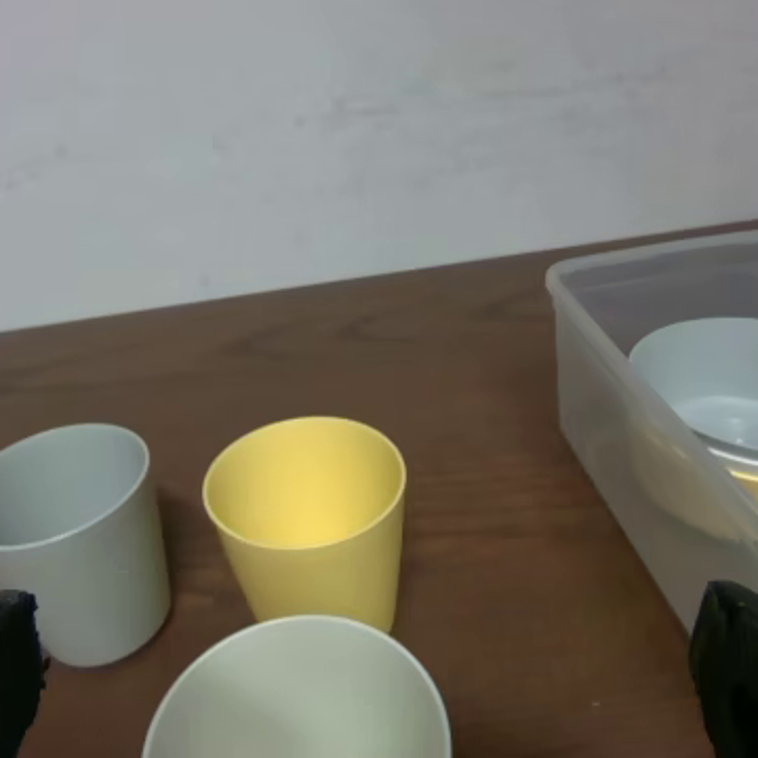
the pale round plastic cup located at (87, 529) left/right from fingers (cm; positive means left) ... 9.5
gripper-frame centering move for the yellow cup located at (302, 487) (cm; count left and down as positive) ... (2.2, 10.2)
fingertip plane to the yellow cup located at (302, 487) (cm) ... 17.8
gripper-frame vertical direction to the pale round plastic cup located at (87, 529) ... down
